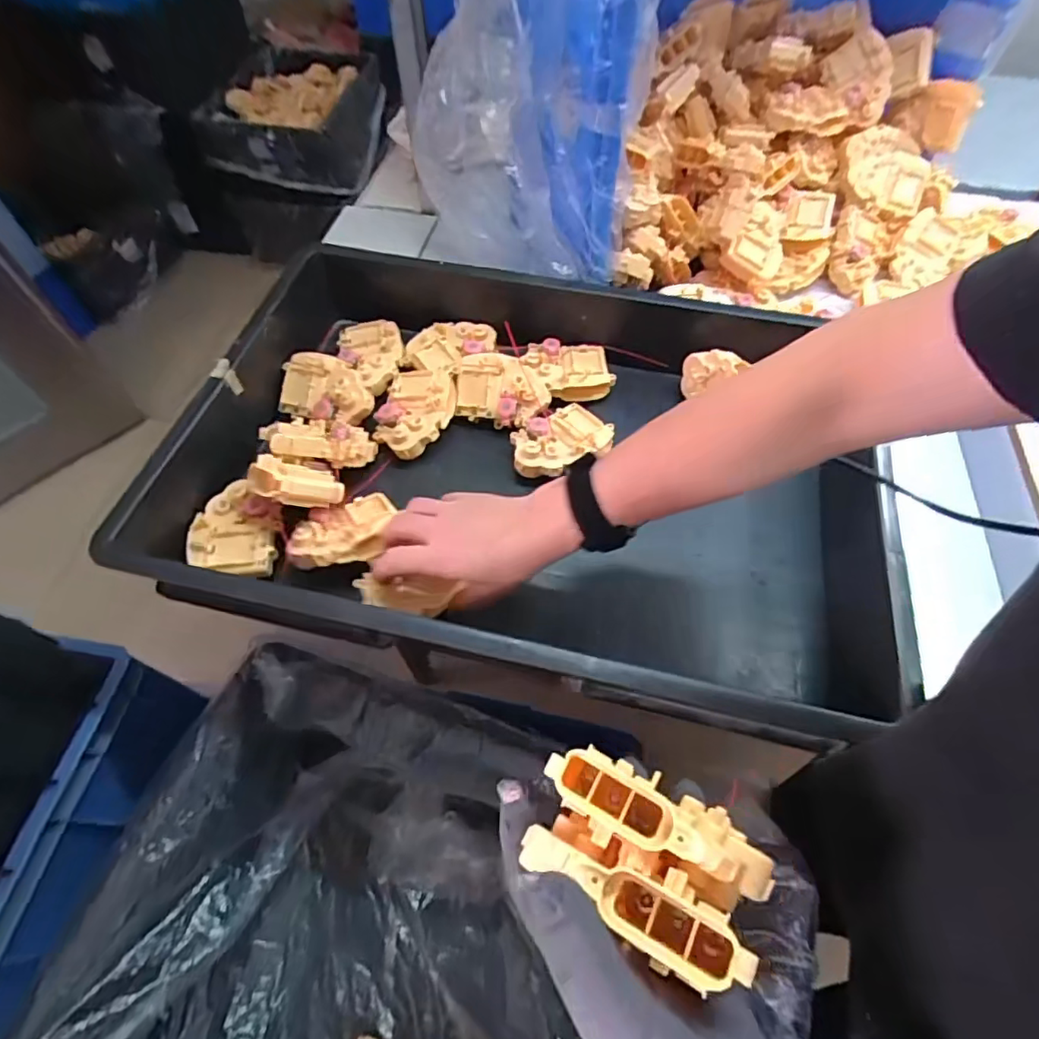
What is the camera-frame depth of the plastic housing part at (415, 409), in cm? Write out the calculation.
Edge pixels: (414, 370), (414, 459)
Real size across the view ~ 9.2 cm
Apparent size = 459 - 370 = 89 px
Focal length ~ 570 px
Distance = focal length * real size / apparent size = 570 * 9.2 / 89 = 58.9 cm
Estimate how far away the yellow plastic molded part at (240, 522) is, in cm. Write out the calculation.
Edge pixels: (237, 480), (236, 575)
Real size across the view ~ 8.6 cm
Apparent size = sqrt((237 - 236)**2 + (575 - 480)**2) = 95 px
Distance = focal length * real size / apparent size = 570 * 8.6 / 95 = 51.6 cm
